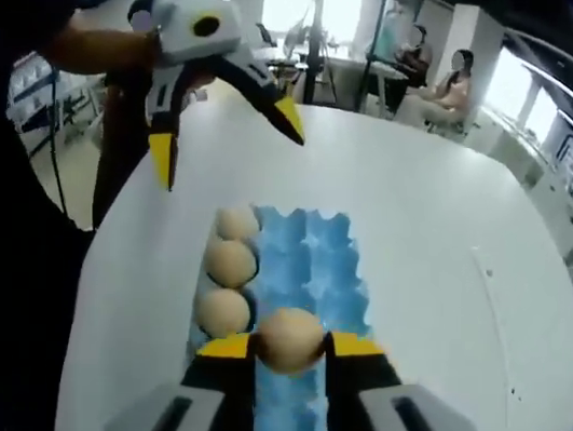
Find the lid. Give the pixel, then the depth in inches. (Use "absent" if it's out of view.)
absent
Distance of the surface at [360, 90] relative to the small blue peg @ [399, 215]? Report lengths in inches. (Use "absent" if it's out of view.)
absent
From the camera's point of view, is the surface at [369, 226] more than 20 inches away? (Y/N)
N
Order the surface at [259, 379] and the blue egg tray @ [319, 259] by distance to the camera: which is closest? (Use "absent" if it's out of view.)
The surface at [259, 379]
